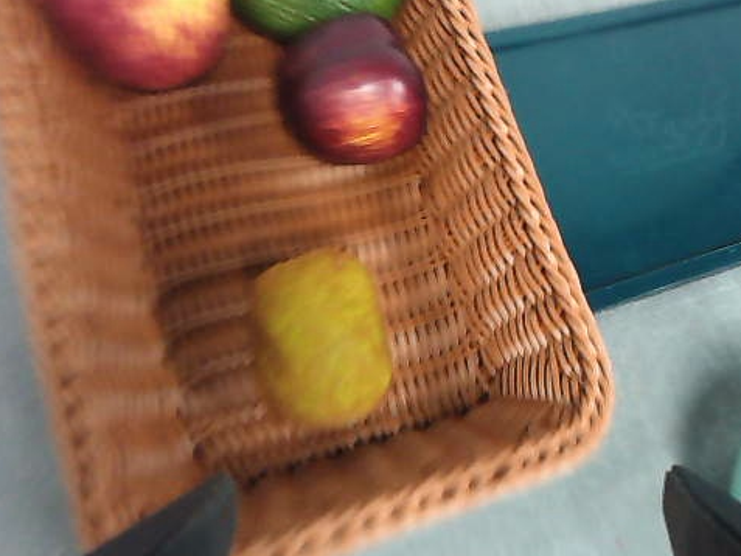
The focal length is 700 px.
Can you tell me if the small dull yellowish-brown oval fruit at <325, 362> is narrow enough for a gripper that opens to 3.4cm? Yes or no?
no

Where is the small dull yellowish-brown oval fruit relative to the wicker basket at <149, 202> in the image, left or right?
right

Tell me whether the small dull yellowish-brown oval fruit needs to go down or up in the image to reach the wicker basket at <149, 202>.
up

